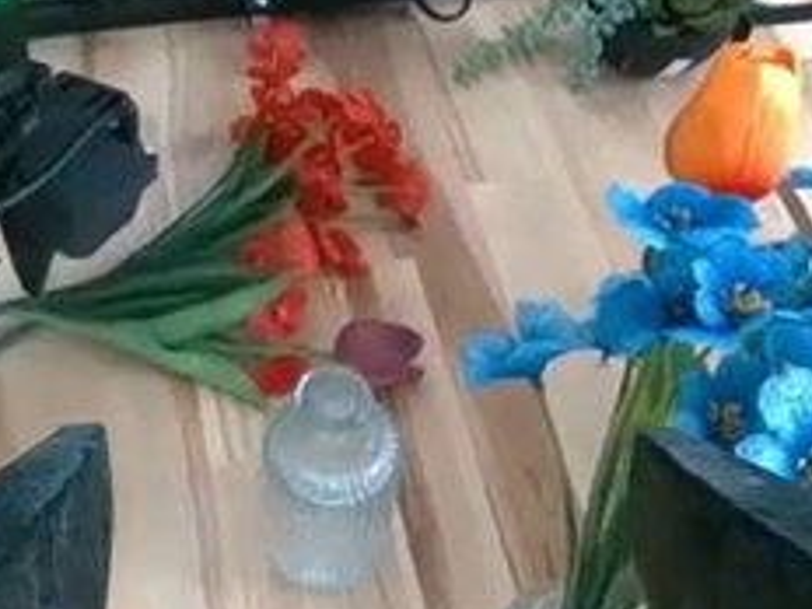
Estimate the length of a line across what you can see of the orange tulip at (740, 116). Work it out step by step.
Real size ≈ 2.8 cm
Edges: (687, 102), (795, 131)
Apparent size = √((795 - 687)² + (131 - 102)²) = 112 px
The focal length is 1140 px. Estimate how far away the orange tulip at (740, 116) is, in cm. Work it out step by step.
Distance from the camera = focal length × real size / apparent size = 1140 × 2.8 / 112 = 28.5 cm
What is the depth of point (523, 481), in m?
0.57
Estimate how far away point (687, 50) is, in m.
0.69
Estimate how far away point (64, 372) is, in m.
0.60
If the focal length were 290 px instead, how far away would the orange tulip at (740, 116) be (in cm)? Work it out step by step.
Distance from the camera = focal length × real size / apparent size = 290 × 2.8 / 112 = 7.2 cm
